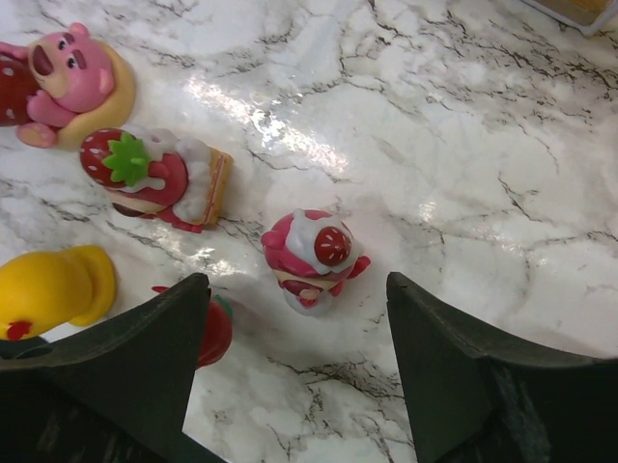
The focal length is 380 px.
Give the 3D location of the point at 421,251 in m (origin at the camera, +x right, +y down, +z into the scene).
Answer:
(0.054, 0.009, 0.187)

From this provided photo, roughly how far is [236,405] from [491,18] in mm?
233

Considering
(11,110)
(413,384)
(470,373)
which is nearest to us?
(470,373)

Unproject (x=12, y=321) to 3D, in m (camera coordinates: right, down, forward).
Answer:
(-0.121, 0.036, 0.152)

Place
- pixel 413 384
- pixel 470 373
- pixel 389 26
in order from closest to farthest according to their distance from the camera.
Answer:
pixel 470 373, pixel 413 384, pixel 389 26

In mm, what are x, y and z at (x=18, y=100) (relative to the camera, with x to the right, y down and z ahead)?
(-126, -57, 161)

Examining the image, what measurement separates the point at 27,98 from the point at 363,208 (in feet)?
0.52

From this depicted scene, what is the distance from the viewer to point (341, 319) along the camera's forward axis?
191 mm

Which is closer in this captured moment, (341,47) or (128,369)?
(128,369)

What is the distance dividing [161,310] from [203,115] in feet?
0.41

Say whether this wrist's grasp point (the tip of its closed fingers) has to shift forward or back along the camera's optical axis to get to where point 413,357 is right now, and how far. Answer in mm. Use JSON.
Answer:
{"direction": "back", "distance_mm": 38}

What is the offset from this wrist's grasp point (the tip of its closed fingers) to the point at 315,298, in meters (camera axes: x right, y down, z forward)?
(0.008, 0.006, 0.002)

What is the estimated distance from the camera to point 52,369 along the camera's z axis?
2.42 inches

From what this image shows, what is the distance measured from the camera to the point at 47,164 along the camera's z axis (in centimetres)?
20.6

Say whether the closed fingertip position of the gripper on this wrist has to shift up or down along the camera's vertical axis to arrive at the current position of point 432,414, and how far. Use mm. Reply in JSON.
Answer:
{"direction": "down", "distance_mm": 26}

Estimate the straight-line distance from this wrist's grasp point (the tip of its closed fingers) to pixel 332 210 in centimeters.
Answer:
5.4

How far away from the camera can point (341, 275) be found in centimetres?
14.8

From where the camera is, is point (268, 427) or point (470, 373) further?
point (268, 427)

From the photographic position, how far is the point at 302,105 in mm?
191

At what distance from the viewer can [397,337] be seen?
0.433ft

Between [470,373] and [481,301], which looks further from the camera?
[481,301]

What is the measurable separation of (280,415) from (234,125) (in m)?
0.15

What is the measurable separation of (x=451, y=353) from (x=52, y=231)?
8.48 inches

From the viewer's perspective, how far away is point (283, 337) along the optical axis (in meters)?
0.20

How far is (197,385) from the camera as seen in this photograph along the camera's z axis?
0.656 ft

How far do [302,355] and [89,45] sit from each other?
17.9 cm

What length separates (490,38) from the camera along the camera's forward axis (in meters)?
0.18
